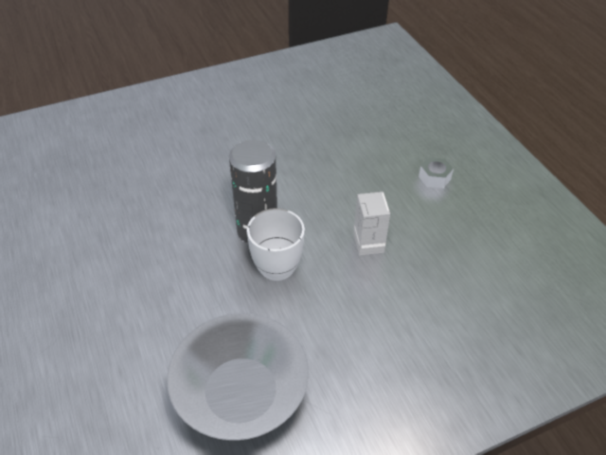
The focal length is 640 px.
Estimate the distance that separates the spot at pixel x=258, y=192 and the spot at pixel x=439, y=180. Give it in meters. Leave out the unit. 0.27
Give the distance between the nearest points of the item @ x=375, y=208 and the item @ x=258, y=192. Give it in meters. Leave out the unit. 0.10
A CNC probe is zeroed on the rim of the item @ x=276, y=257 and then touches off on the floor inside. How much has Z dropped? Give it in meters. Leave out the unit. 0.06
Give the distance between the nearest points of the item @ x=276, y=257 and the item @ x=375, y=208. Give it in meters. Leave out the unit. 0.07
